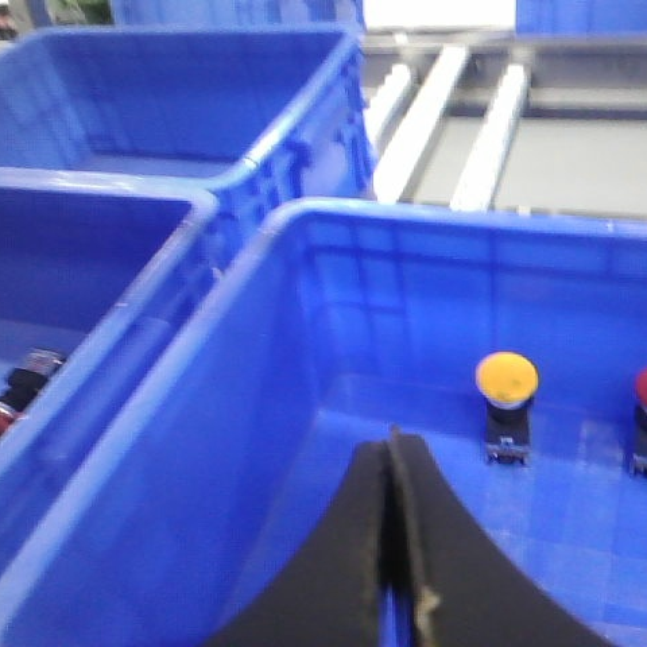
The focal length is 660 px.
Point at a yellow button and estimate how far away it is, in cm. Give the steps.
Position in the image: (506, 376)
Endpoints: (476, 377), (538, 377)
Size in the image = 538 − 476 = 62 px
True size ≈ 3.6 cm
Depth = focal length × true size ÷ size in the image = 660 × 3.6 ÷ 62 = 38.3 cm
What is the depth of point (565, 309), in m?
0.403
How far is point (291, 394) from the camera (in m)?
0.443
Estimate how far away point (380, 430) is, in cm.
46.8
